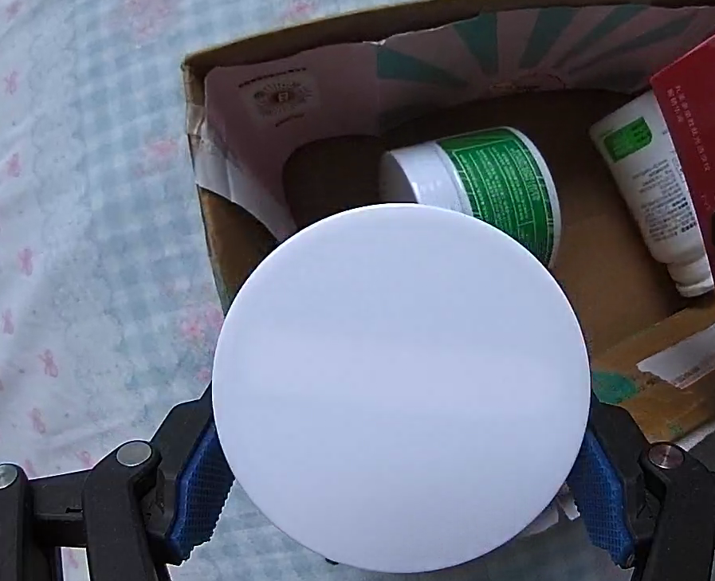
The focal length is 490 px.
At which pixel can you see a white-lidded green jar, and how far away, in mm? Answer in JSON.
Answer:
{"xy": [400, 389], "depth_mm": 80}

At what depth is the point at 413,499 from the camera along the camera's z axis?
77 millimetres

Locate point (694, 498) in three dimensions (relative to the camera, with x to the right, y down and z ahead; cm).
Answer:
(5.3, 3.6, 6.1)

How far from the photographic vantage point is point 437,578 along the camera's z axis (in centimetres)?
23.8

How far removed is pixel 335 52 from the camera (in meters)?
0.155

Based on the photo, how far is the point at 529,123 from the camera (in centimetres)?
23.5

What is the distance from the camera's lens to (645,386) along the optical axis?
0.179 m

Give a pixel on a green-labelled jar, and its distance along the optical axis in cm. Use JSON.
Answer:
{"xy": [482, 180], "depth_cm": 17.3}

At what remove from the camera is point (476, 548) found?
0.076 meters

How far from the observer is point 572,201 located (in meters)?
0.238

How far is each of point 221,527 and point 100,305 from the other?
0.136 meters

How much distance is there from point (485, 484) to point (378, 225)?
0.158 ft

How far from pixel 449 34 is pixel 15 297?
27.2cm

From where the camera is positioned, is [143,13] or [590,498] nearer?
[590,498]

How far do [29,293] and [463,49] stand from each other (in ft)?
0.866

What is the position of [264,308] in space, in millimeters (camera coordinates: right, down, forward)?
(-16, 3, 83)

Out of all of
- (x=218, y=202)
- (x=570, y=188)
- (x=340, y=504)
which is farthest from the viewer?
(x=570, y=188)

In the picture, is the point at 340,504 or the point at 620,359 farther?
the point at 620,359

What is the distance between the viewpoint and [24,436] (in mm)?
242
